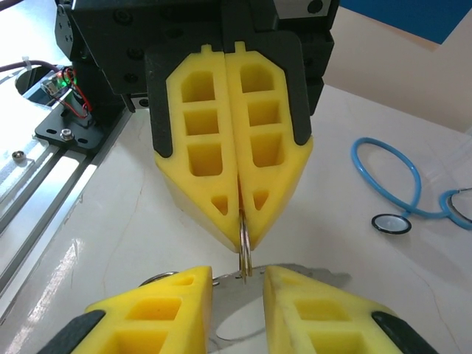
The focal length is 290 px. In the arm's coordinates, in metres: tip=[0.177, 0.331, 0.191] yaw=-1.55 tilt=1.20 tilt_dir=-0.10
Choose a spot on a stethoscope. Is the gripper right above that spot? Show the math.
Stethoscope: at (394, 224)
Spot straight below the gripper: (238, 280)
Error right in the picture ~ 0.256 m
Error up in the picture ~ 0.158 m
Picture right, in the arm's axes = (cos(yaw), sin(yaw)) = (cos(-1.55), sin(-1.55)) = (0.021, -1.000)
Picture up, in the arm's axes = (-sin(yaw), cos(yaw)) = (1.000, 0.021)
Move = error right * picture right + error up * picture up = 0.256 * (0.021, -1.000) + 0.158 * (1.000, 0.021) = (0.163, -0.253) m
New position = tip + move = (0.177, 0.331) + (0.163, -0.253) = (0.340, 0.078) m
Length of the move = sqrt(0.163**2 + (-0.253)**2) = 0.301 m
Lined up (within 0.02 m)? 0.301 >= 0.02, so no
